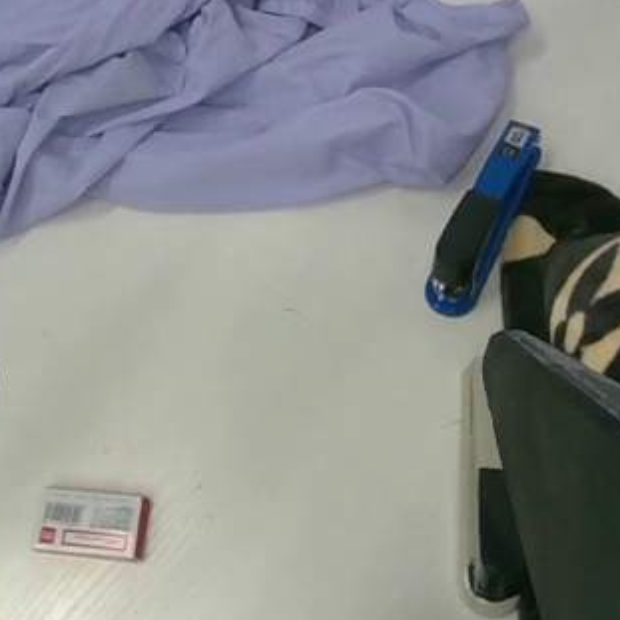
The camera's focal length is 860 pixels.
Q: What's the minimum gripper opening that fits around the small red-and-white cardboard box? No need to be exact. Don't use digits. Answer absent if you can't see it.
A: four centimetres
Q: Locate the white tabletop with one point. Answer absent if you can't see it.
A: column 262, row 367
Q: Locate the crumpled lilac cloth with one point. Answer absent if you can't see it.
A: column 204, row 68
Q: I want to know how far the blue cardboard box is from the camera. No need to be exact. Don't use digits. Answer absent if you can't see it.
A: absent
